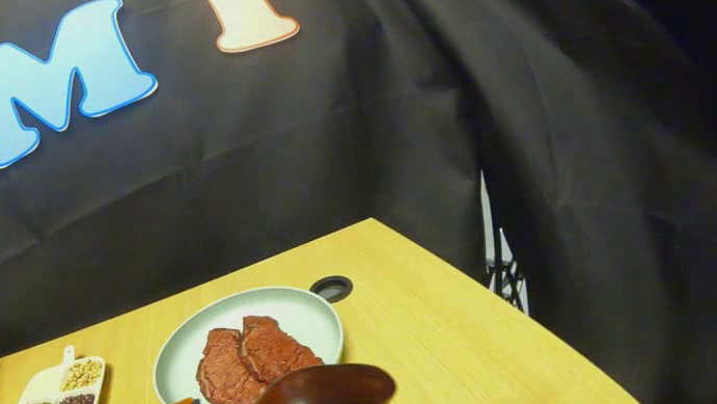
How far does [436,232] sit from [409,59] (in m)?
0.41

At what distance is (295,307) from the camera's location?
0.33m

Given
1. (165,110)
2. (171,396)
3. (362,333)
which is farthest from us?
(165,110)

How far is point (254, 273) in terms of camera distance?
447mm

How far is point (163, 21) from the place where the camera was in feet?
1.48

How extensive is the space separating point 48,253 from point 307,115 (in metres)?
0.55

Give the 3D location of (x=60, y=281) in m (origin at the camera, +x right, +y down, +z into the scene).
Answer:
(-0.521, 0.140, 0.402)

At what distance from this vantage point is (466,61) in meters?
0.58

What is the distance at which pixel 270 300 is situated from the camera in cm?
34.4

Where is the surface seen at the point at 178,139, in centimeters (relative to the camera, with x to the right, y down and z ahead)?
(-29.0, -13.1, 49.8)

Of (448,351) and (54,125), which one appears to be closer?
(448,351)

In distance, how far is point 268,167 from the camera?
57.4 cm

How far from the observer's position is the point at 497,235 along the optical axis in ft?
2.54

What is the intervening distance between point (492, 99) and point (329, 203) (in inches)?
15.78

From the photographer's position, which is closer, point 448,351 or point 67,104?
point 448,351

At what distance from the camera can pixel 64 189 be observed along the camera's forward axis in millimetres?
401

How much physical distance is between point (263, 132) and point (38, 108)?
1.359ft

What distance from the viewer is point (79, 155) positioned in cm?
41.1

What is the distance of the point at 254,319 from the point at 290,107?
42.4 cm

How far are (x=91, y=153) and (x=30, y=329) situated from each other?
0.42 metres

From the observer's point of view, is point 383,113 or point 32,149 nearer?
point 32,149

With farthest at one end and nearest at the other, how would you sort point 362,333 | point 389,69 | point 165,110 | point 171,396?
point 389,69
point 165,110
point 362,333
point 171,396

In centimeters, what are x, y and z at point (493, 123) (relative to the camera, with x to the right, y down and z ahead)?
(27.1, -18.1, 60.4)
